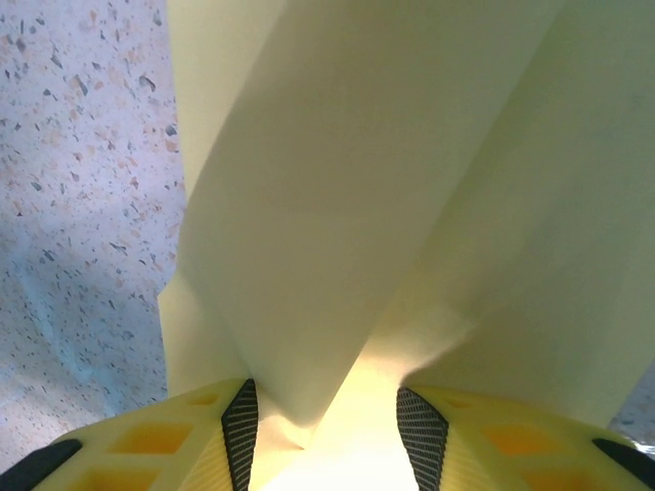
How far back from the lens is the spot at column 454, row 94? Roughly 59 millimeters from the viewpoint.
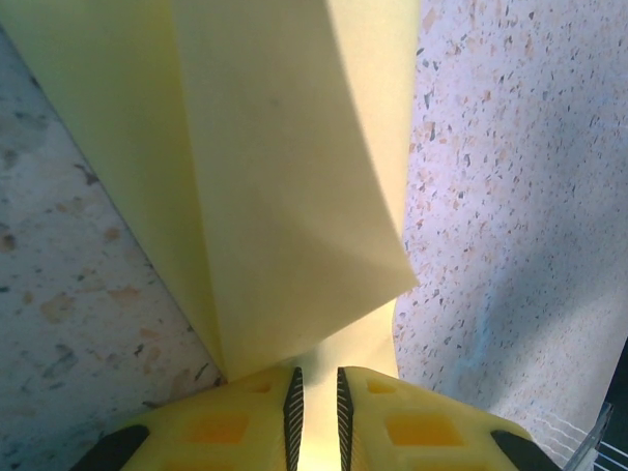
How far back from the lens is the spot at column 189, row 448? Roughly 59 millimeters from the viewpoint.
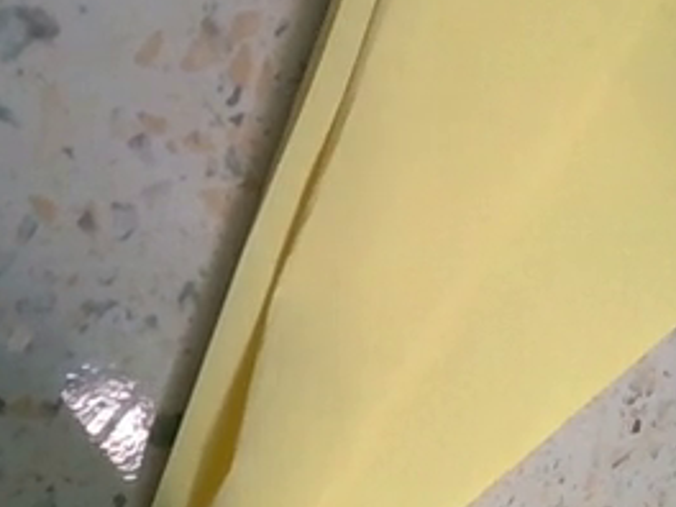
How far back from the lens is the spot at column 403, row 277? Roughly 102 millimeters from the viewpoint.
